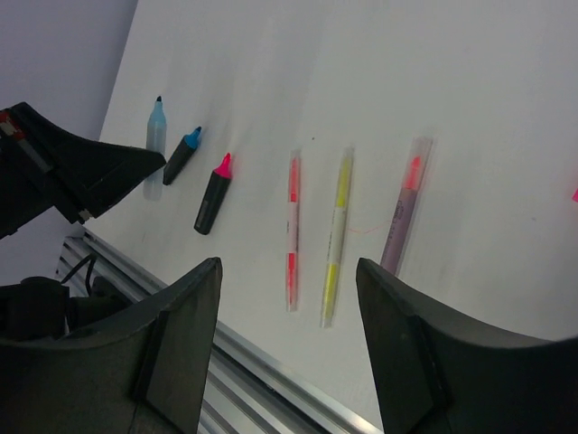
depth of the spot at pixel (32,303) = 41.5 cm
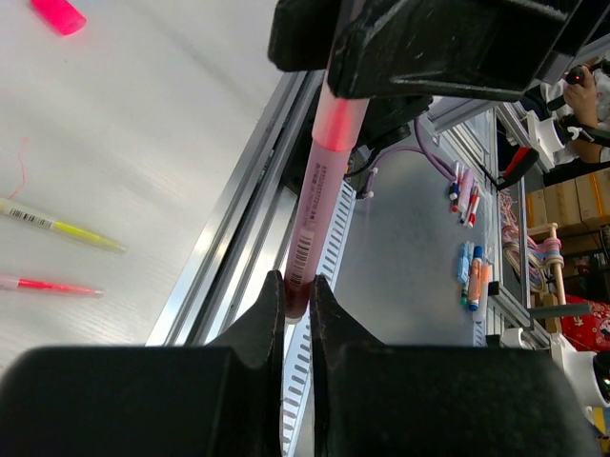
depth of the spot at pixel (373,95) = 7.6 cm
